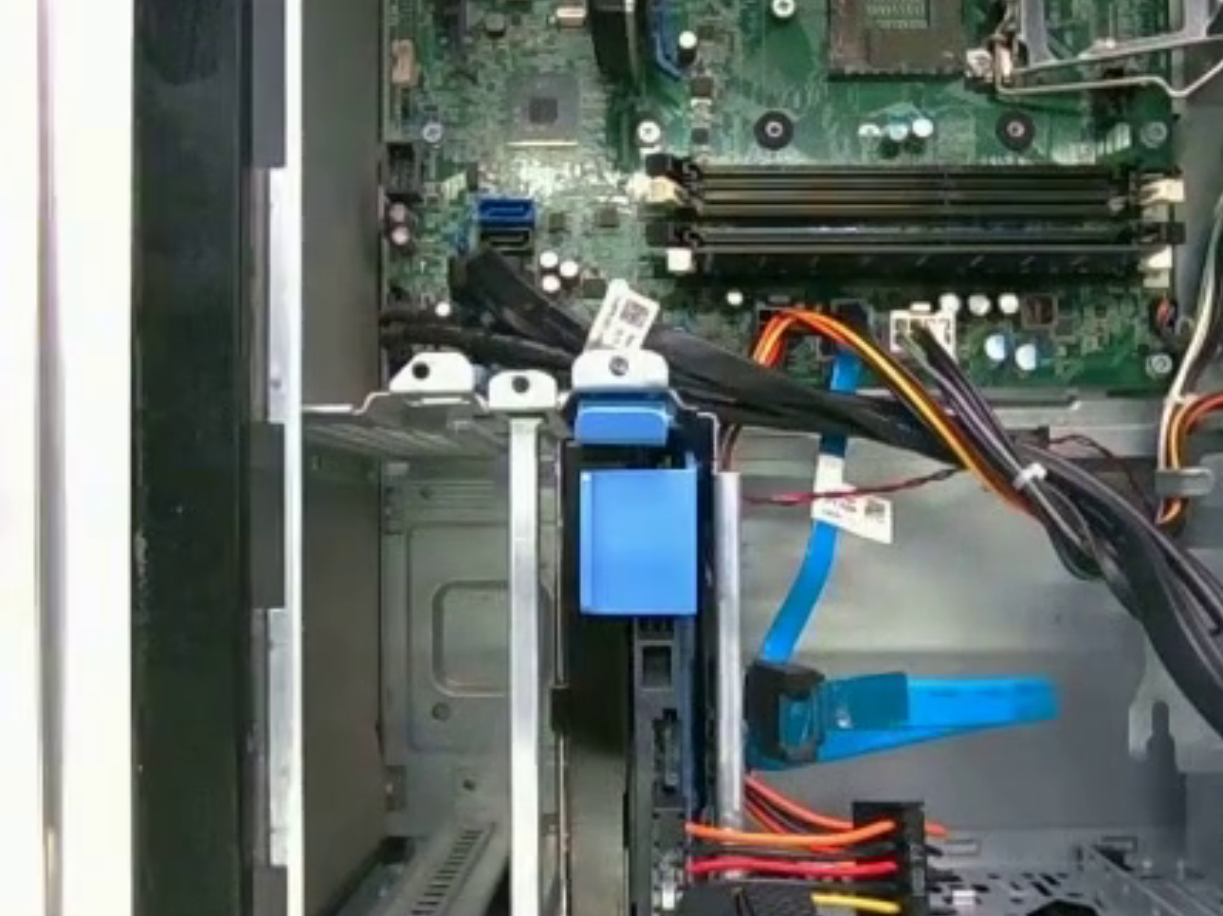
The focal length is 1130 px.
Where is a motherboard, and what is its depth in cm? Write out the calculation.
Pixel: (721, 52)
Endpoints: (391, 100), (1173, 100)
Span in pixels = 1173 - 391 = 782 px
True span: about 24.2 cm
Distance = focal length * true span / span in pixels = 1130 * 24.2 / 782 = 35.0 cm
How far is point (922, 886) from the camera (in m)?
0.212
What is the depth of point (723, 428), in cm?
29.5
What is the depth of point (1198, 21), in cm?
32.6
